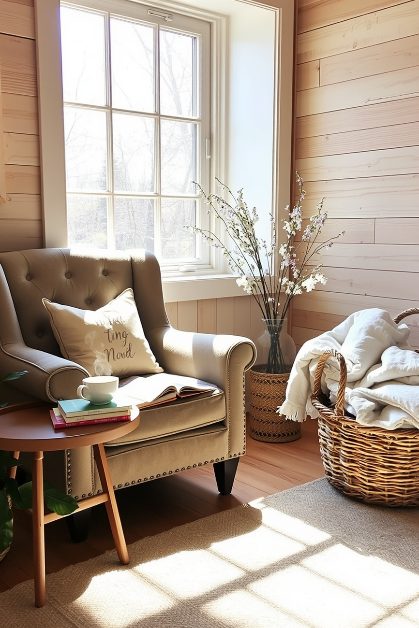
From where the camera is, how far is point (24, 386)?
201 cm

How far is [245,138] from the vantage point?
3.42 meters

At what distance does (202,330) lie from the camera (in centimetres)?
322

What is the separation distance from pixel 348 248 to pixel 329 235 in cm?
14

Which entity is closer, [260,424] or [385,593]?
[385,593]

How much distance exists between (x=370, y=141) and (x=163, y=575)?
83.9 inches

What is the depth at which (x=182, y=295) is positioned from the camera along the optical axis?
3.08m

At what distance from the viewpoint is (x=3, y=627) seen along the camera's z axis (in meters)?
1.63

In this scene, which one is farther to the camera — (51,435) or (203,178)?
(203,178)

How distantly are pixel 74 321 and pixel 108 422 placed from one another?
601mm

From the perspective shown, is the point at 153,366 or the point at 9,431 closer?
the point at 9,431

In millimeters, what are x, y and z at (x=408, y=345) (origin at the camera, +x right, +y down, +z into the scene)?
(807, 128, 2597)

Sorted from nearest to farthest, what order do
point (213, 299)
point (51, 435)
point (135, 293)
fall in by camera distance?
point (51, 435), point (135, 293), point (213, 299)

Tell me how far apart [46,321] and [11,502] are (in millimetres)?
649

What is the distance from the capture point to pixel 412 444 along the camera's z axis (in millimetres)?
2191

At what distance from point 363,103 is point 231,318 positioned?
1234 mm

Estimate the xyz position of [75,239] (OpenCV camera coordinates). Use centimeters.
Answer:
(-62, -35, 298)

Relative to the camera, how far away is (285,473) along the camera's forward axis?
265 centimetres

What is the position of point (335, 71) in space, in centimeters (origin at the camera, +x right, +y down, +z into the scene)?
(62, -120, 315)

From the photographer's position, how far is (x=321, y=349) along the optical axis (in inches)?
95.9

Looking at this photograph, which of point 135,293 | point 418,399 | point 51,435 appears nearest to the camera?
point 51,435

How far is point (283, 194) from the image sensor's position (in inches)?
133

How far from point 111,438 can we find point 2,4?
1702 mm
